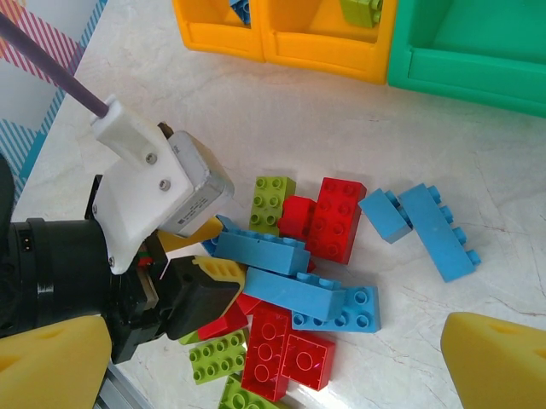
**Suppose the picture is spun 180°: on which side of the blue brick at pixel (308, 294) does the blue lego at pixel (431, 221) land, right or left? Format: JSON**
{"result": "left"}

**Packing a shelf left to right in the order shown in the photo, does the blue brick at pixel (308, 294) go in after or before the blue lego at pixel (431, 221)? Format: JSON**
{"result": "before"}

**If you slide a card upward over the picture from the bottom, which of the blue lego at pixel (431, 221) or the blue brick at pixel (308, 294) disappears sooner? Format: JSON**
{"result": "the blue brick"}

